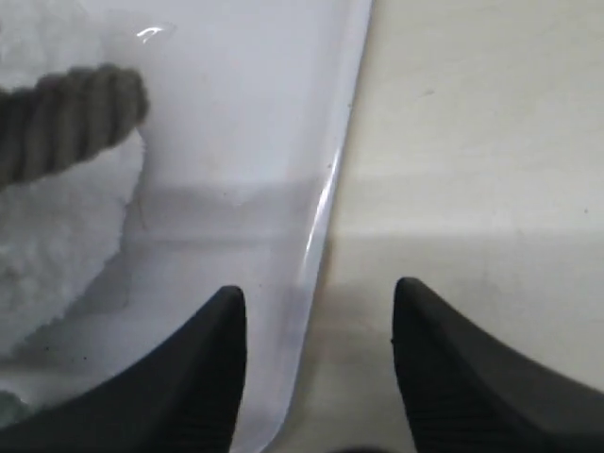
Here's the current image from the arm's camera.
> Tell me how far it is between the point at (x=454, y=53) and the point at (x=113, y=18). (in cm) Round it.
14 cm
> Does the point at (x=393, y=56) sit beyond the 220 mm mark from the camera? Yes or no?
no
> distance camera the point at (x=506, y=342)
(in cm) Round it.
15 cm
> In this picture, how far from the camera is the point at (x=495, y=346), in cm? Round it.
8 cm
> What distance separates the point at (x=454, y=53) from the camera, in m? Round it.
0.16 m
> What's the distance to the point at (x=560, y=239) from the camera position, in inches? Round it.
6 in
